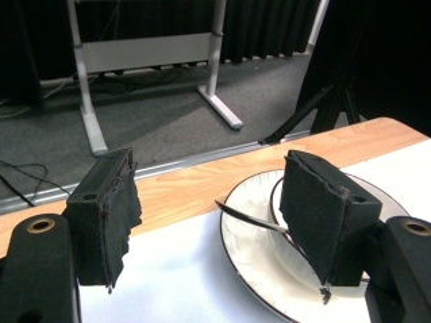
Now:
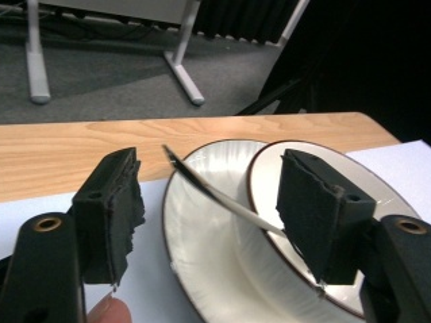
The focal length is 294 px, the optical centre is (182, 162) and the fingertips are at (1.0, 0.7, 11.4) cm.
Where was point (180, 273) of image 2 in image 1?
[238, 269]
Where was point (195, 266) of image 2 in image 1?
[248, 266]
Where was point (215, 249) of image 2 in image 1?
[262, 253]
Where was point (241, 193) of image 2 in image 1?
[268, 212]
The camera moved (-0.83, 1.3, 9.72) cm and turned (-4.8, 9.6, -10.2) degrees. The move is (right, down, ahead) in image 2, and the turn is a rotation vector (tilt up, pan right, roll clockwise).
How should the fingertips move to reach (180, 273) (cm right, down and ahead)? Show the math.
In image 1: (238, 269)
Lens distortion: small
With the camera's turn undone = (238, 269) rotated by (4.8, -9.6, 10.2) degrees = (171, 244)
Disparity in y = 244 − 273 = -29 px
Pixels from centre = 244 − 162 = 82 px
Depth = (focal length × move down − pixels from centre × move ahead) / disparity = (294 × 1.3 − 82 × 9.72) / (-29) = (382.2 − 797.04) / (-29) = -414.84 / (-29) = 14.3 cm
Right of the camera = (x − centre x) × depth / focal length = (180 − 182) × 14.3 / 294 = -0.1 cm
Down from the camera = (y − centre y) × depth / focal length = (273 − 162) × 14.3 / 294 = 5.4 cm
From the fingertips = (right, down, depth) − fingertips = (-0.1, 5.4, 14.3) − (1.0, 0.7, 11.4) = (-1.1, 4.7, 2.9) cm
Between the fingers? no
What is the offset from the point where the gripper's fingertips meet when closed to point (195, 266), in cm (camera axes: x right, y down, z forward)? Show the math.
In image 1: (248, 266)
Lens distortion: small
With the camera's turn undone = (248, 266) rotated by (4.8, -9.6, 10.2) degrees = (181, 243)
Disparity in y = 243 − 266 = -23 px
Pixels from centre = 243 − 162 = 81 px
Depth = (focal length × move down − pixels from centre × move ahead) / disparity = (294 × 1.3 − 81 × 9.72) / (-23) = (382.2 − 787.32) / (-23) = -405.12 / (-23) = 17.6 cm
Right of the camera = (x − centre x) × depth / focal length = (195 − 182) × 17.6 / 294 = 0.8 cm
Down from the camera = (y − centre y) × depth / focal length = (266 − 162) × 17.6 / 294 = 6.2 cm
From the fingertips = (right, down, depth) − fingertips = (0.8, 6.2, 17.6) − (1.0, 0.7, 11.4) = (-0.2, 5.5, 6.2) cm
Between the fingers? no
